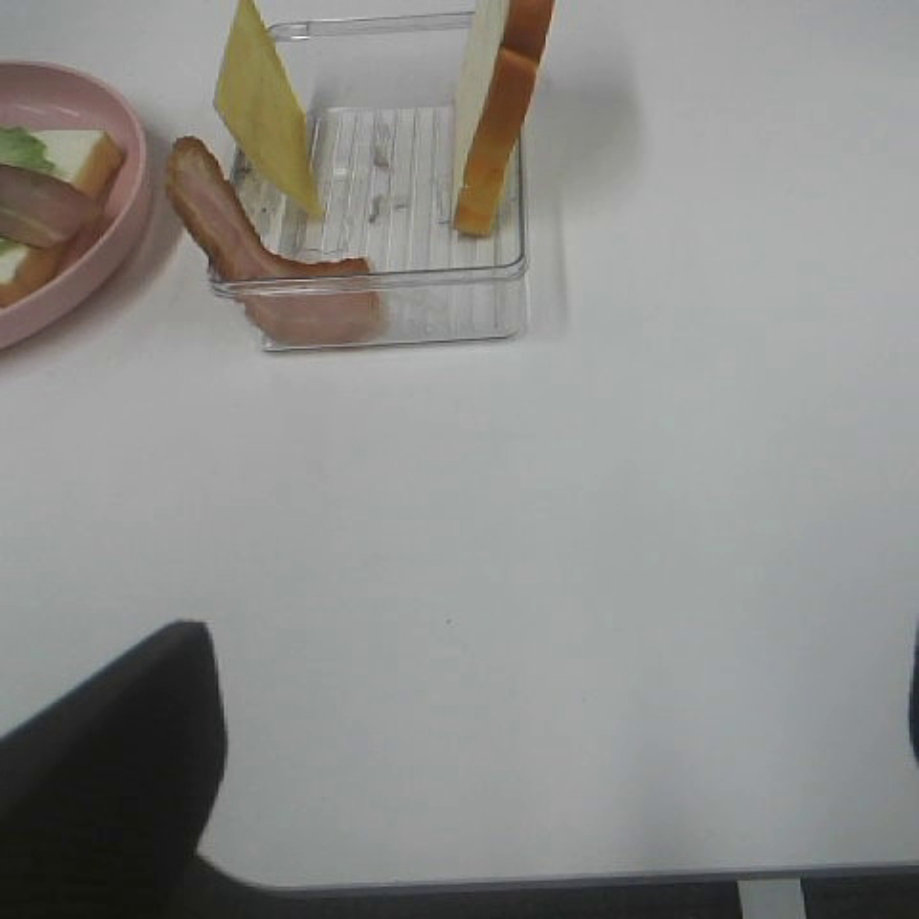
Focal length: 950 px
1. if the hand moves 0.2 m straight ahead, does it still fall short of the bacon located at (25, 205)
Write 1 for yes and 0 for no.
1
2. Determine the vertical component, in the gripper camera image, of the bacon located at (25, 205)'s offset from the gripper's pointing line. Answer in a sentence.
In the tool frame, the up-or-down offset from the tool line to the bacon located at (25, 205) is 0.006 m up.
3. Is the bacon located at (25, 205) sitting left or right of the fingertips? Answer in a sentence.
To center on the bacon located at (25, 205), the arm must translate left.
